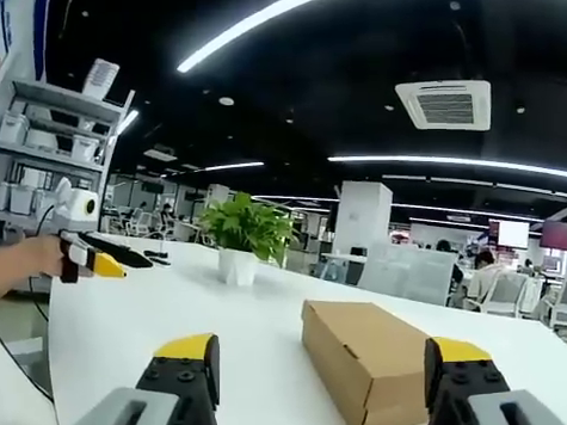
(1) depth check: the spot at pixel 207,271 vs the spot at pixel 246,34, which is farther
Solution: The spot at pixel 246,34
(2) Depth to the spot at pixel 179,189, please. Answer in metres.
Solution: Approx. 5.49 meters
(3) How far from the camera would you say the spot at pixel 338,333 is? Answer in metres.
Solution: Approx. 0.31 meters
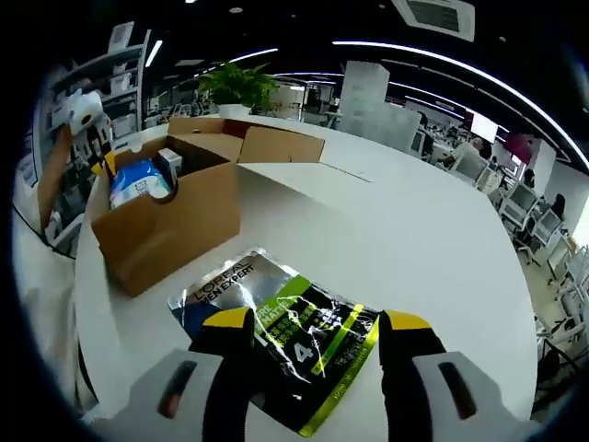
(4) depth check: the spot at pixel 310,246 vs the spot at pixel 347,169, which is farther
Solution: The spot at pixel 347,169
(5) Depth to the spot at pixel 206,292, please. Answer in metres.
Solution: Approx. 0.15 meters
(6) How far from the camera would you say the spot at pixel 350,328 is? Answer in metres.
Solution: Approx. 0.14 meters
